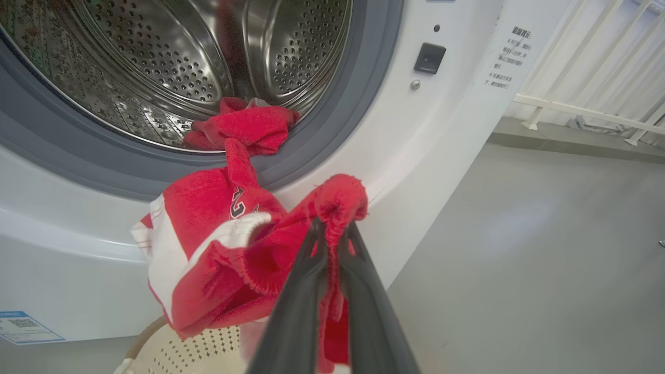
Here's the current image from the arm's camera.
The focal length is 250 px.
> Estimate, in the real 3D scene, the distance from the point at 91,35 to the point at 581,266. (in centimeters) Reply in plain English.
The distance separating the point at 91,35 and the point at 581,266 is roughly 134.9 cm.
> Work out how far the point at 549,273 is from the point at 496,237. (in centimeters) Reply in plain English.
The point at 496,237 lies at a distance from the point at 549,273 of about 16.6 cm.
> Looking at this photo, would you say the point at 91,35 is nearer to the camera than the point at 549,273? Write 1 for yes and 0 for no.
1
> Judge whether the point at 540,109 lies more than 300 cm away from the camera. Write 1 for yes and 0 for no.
0
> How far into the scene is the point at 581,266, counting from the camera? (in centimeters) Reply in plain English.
In this image, the depth of the point at 581,266 is roughly 76.6 cm.
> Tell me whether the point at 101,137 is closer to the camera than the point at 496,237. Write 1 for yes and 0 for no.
1
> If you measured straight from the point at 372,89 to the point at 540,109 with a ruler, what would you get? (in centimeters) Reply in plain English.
The point at 540,109 lies at a distance from the point at 372,89 of about 166.3 cm.
